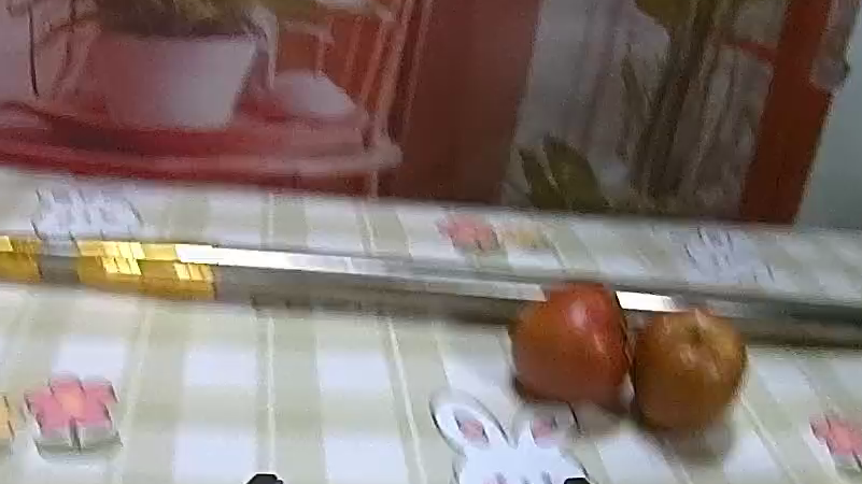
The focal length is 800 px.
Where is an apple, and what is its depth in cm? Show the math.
Position in the image: (570, 337)
Edge pixels: (570, 284), (570, 402)
Apparent span = 402 - 284 = 118 px
Real span ≈ 5.7 cm
Distance = focal length · real span / apparent span = 800 · 5.7 / 118 = 38.6 cm
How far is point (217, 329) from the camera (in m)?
0.40
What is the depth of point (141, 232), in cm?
47.2
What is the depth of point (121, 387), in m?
0.35
